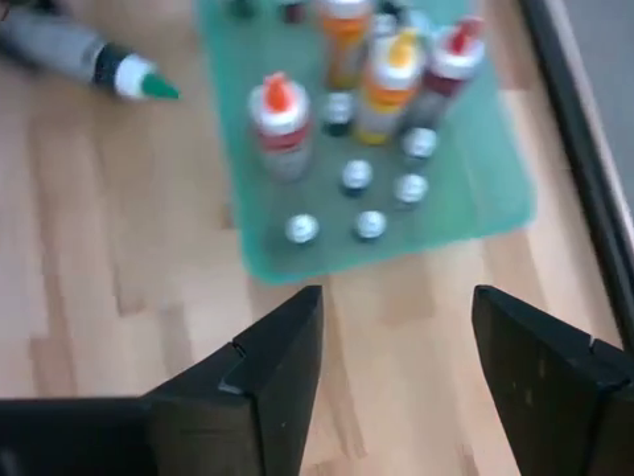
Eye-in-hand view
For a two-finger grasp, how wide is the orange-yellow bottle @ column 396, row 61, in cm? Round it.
Roughly 3 cm
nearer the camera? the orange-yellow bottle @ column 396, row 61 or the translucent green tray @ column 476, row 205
The orange-yellow bottle
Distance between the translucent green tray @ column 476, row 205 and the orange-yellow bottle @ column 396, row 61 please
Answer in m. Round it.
Roughly 0.14 m
